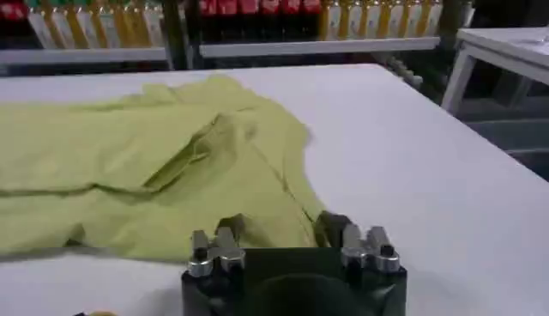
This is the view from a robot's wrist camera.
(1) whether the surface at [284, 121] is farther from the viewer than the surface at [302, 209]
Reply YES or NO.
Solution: YES.
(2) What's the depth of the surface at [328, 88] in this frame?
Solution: ~492 mm.
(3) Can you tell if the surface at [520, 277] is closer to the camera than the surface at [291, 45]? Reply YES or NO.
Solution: YES.
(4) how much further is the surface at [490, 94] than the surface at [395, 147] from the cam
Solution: ~1854 mm.
